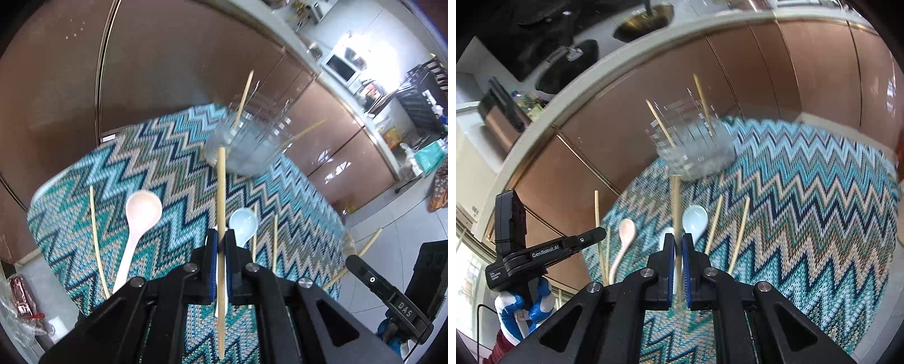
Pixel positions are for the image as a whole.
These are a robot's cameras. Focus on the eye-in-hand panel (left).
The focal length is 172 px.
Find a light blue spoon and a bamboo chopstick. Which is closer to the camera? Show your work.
Light blue spoon: at (243, 223), depth ≈ 27.6 cm
Bamboo chopstick: at (221, 196), depth ≈ 12.4 cm
Comparison: 12.4 < 27.6
Closer: bamboo chopstick
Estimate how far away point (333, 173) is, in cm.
103.7
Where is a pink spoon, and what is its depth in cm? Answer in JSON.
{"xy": [143, 210], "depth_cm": 20.9}
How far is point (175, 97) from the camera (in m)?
0.367
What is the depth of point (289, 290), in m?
0.067
